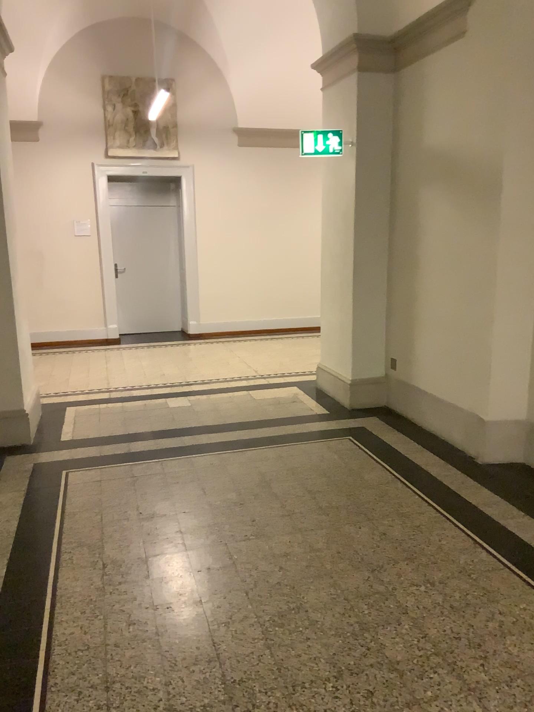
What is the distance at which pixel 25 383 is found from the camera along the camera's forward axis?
446cm

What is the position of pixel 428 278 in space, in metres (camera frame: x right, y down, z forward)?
(1.24, -0.53, 4.50)

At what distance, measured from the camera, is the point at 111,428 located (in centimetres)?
466

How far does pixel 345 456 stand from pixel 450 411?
87 centimetres

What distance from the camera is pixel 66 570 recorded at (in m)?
2.75

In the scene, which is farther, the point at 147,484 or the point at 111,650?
the point at 147,484

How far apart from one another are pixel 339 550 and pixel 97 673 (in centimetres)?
126

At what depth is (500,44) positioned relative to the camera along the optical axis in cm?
358

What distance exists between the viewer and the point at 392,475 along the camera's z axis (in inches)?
149

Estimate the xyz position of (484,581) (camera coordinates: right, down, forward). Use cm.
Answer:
(97, 104, 263)

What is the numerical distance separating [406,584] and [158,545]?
1.21m

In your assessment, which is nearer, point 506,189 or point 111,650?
point 111,650

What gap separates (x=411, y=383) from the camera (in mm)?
4871

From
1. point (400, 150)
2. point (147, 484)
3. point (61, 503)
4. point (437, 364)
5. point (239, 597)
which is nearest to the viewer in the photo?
point (239, 597)

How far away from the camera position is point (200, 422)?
482cm

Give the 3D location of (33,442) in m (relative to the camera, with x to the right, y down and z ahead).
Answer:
(-1.72, 0.70, 4.39)

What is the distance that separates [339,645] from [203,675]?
0.53 m

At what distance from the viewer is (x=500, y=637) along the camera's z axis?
2275 mm

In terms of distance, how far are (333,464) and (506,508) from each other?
114 centimetres

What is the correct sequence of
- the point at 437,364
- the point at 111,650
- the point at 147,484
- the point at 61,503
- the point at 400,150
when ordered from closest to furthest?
the point at 111,650 < the point at 61,503 < the point at 147,484 < the point at 437,364 < the point at 400,150

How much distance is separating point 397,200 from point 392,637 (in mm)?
3533

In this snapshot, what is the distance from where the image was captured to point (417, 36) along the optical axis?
14.7ft

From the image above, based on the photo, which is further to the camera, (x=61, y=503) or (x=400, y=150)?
(x=400, y=150)
